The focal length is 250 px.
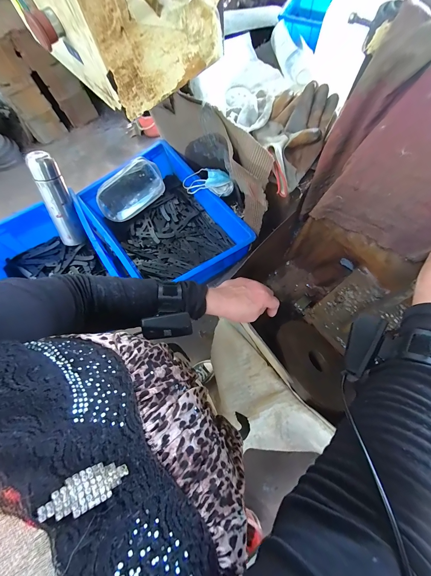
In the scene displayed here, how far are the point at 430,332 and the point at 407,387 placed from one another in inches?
2.39

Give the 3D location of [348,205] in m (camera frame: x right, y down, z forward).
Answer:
(0.214, -0.133, 0.393)

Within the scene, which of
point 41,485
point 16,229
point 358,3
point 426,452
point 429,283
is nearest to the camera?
point 41,485

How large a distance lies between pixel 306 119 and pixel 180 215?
40.2 centimetres

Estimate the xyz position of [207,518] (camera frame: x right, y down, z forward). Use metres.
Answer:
(-0.006, 0.169, 0.180)

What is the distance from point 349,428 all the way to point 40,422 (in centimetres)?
23.1

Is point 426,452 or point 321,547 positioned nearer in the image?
point 321,547

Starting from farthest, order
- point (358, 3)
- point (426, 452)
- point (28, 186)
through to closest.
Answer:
point (28, 186) → point (358, 3) → point (426, 452)

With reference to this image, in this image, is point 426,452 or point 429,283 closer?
point 426,452

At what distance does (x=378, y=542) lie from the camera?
141mm

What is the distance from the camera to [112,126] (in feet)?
5.495

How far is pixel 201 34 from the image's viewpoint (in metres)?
0.351

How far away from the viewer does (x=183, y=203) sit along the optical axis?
2.453 feet

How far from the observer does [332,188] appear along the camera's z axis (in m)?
0.400

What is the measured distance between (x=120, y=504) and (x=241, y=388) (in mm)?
418

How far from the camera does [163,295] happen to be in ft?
1.207

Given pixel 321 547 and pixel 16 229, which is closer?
pixel 321 547

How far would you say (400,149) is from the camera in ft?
1.073

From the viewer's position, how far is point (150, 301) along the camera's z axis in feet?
1.183

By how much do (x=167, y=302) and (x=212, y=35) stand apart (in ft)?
1.318

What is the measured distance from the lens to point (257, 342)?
52.5 cm

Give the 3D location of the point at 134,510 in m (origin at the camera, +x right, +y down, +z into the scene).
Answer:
(-0.054, 0.147, 0.162)

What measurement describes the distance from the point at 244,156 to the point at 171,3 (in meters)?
0.222
